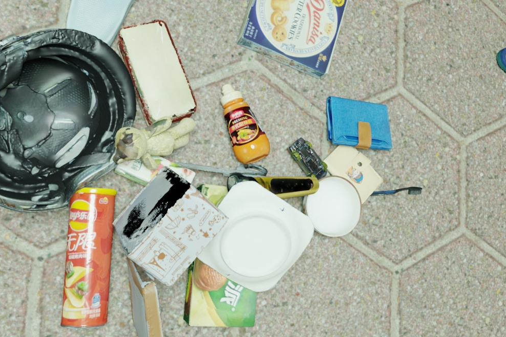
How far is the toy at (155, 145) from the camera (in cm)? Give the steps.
Edges: (115, 141), (188, 141)
Actual size ≈ 11.7 cm
Apparent size = 188 - 115 = 73 px
Focal length ≈ 470 px
Depth = focal length × actual size / apparent size = 470 × 11.7 / 73 = 75.3 cm
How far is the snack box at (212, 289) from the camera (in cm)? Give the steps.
Edges: (224, 185), (211, 326)
Actual size ≈ 24.5 cm
Apparent size = √((224 - 211)² + (326 - 185)²) = 142 px
Depth = focal length × actual size / apparent size = 470 × 24.5 / 142 = 81.1 cm
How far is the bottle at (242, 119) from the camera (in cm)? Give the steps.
Edges: (226, 84), (257, 161)
Actual size ≈ 15.1 cm
Apparent size = √((257 - 226)² + (161 - 84)²) = 83 px
Depth = focal length × actual size / apparent size = 470 × 15.1 / 83 = 85.5 cm
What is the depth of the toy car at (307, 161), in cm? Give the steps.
Edges: (295, 141), (321, 178)
Actual size ≈ 8.7 cm
Apparent size = √((321 - 295)² + (178 - 141)²) = 45 px
Depth = focal length × actual size / apparent size = 470 × 8.7 / 45 = 90.9 cm
